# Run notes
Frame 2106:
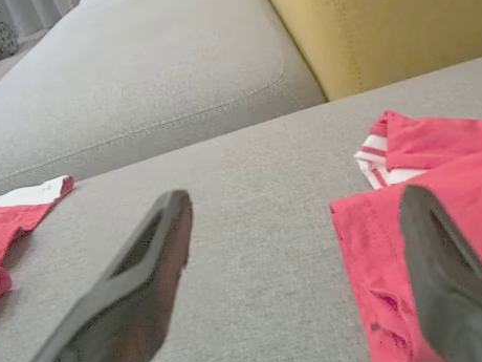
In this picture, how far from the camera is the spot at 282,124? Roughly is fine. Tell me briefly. 427 millimetres from the camera.
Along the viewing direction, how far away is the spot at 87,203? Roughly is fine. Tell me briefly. I'd say 404 millimetres.
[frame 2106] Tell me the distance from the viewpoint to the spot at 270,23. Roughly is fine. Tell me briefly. 817 millimetres.
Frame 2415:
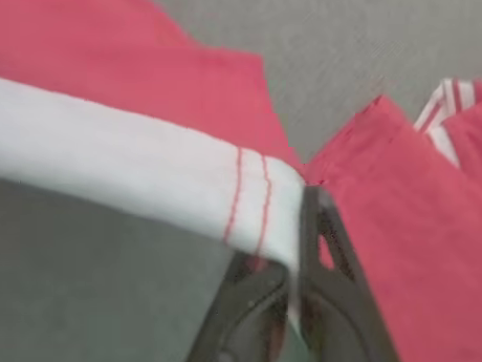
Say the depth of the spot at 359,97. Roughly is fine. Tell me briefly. I'd estimate 284 millimetres.
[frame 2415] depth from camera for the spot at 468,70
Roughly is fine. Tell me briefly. Roughly 335 millimetres.
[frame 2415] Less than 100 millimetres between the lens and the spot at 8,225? No.
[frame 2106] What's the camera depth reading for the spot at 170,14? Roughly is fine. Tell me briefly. 946 millimetres from the camera.
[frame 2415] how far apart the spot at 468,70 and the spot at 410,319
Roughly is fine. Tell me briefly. I'd say 191 millimetres.
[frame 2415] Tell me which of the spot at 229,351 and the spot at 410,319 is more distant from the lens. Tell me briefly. The spot at 410,319 lies farther out.
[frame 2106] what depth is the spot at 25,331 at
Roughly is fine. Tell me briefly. The camera is 288 millimetres from the spot at 25,331.
